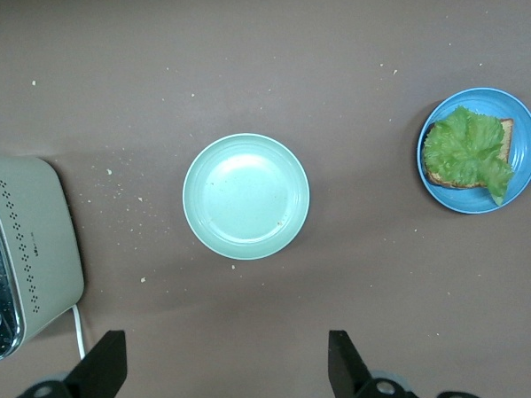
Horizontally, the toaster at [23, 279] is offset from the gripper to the left.
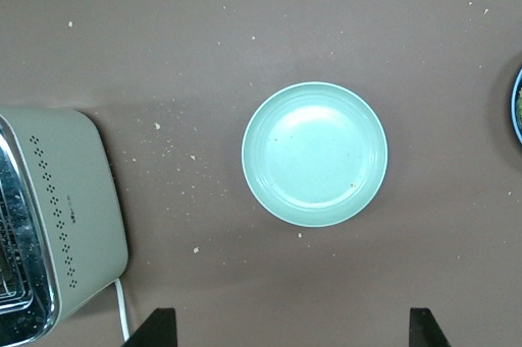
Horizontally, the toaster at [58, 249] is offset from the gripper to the left.
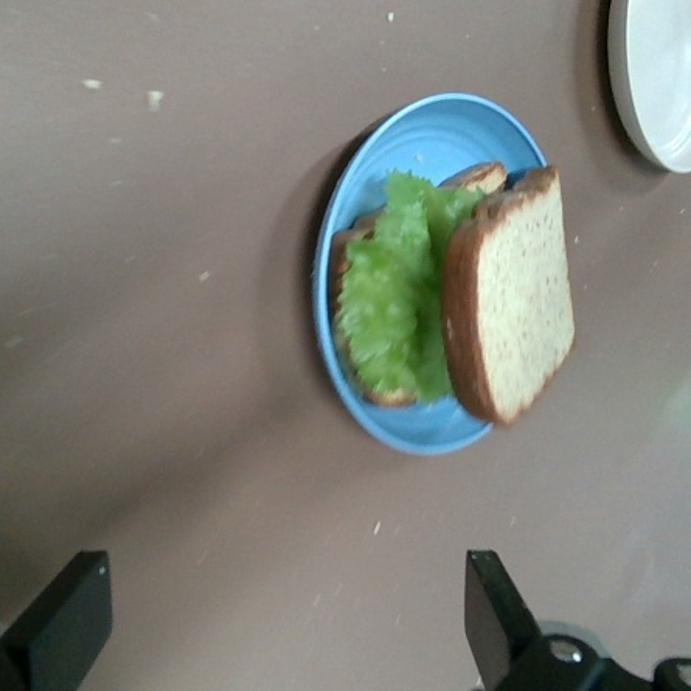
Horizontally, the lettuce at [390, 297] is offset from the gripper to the right.
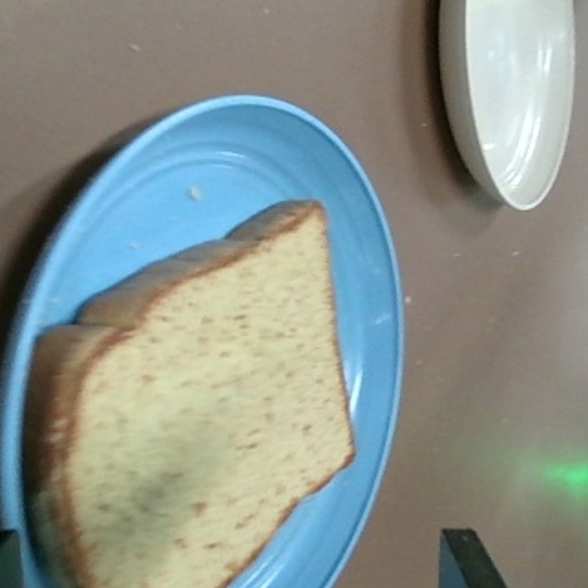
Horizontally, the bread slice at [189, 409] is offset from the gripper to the left.
